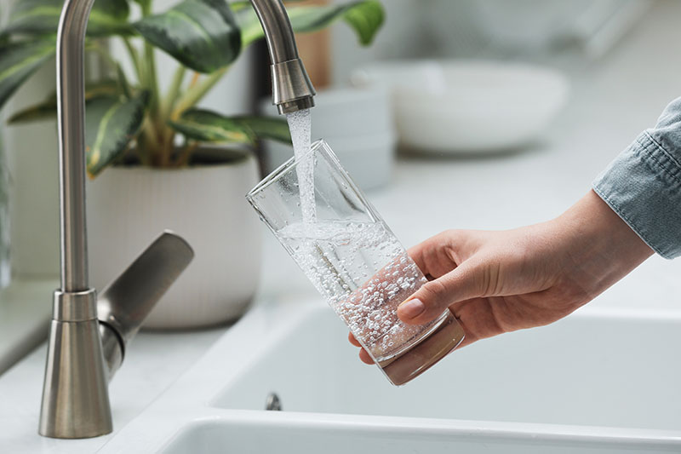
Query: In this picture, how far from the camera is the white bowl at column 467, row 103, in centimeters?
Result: The white bowl at column 467, row 103 sits about 170.4 cm away.
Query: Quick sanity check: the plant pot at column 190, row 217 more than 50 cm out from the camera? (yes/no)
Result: Yes
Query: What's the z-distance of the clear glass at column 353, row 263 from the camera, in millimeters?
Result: 785 mm or so.
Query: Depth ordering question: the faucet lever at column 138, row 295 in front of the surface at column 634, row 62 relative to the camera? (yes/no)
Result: Yes
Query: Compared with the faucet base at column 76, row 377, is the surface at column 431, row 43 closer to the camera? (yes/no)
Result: No
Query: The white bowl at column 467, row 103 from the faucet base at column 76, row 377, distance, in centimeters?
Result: 97.0 cm
